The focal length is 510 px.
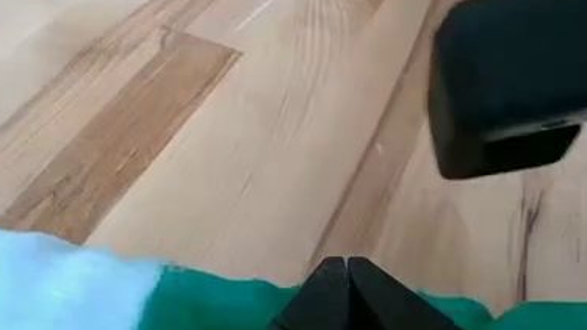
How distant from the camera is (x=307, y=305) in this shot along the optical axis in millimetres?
78

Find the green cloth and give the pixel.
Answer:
(257, 327)

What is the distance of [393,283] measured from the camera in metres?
0.088

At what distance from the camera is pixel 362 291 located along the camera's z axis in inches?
3.32

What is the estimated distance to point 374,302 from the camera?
80 mm

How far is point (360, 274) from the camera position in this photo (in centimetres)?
9.3
